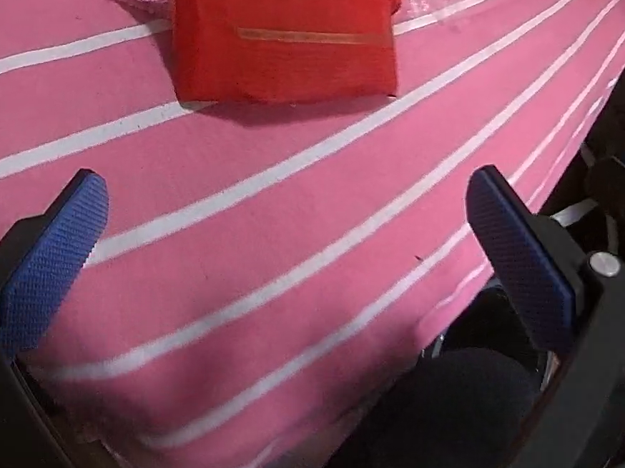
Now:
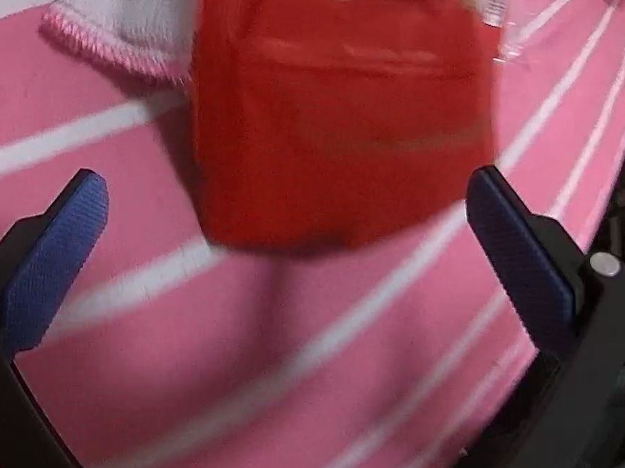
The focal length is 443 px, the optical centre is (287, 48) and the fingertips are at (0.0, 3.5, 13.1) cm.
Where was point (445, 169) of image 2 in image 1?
[328, 60]
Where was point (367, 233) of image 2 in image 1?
[278, 97]
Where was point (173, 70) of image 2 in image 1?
out of view
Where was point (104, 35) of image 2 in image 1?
out of view
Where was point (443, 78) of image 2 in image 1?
out of view
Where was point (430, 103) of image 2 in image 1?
[309, 10]
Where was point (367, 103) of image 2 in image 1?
[266, 6]
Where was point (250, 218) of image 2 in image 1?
[199, 79]
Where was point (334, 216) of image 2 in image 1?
[250, 78]
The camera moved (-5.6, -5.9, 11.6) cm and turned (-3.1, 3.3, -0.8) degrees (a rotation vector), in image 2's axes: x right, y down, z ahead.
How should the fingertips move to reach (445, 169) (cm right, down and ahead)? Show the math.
In image 1: (328, 60)
Lens distortion: too large to triangulate
Depth by eye ≈ 17.2 cm
Right of the camera ≈ 6.7 cm
Down from the camera ≈ 5.1 cm
Offset = (right, down, depth) − fingertips = (6.7, 5.1, 17.2) − (0.0, 3.5, 13.1) = (6.7, 1.6, 4.1) cm
Between the fingers? no
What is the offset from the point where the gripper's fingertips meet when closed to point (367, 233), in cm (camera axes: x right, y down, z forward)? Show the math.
In image 1: (278, 97)
Lens distortion: too large to triangulate
Depth by eye ≈ 16.3 cm
Right of the camera ≈ 3.2 cm
Down from the camera ≈ 7.3 cm
Offset = (right, down, depth) − fingertips = (3.2, 7.3, 16.3) − (0.0, 3.5, 13.1) = (3.2, 3.8, 3.2) cm
Between the fingers? no
